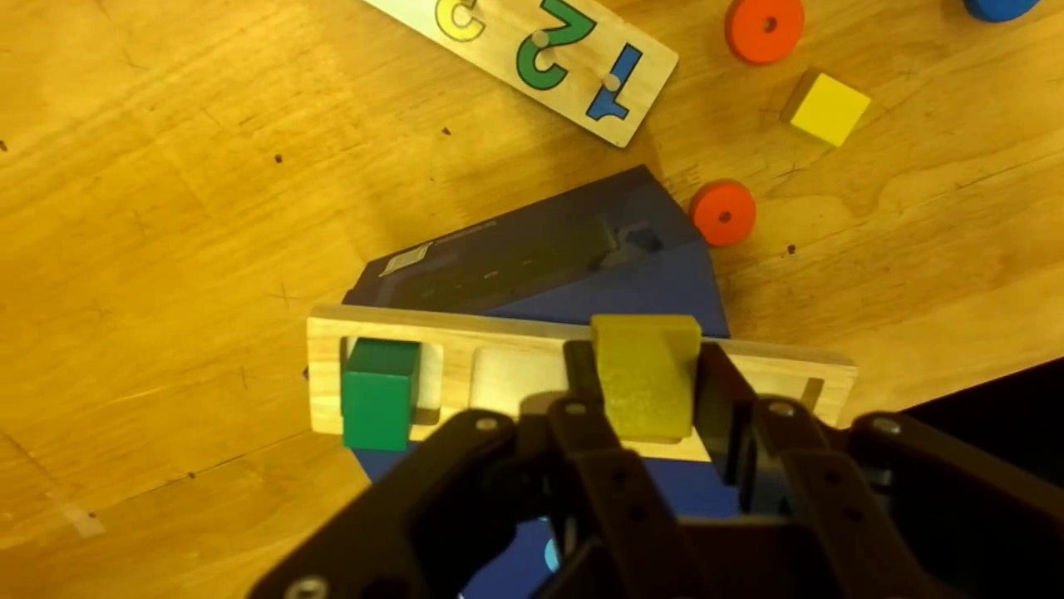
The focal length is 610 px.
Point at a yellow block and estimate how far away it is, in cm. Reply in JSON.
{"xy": [648, 346], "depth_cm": 15.9}
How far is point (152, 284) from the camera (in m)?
0.359
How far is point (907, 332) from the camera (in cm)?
39.2
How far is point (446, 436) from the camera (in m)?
0.116
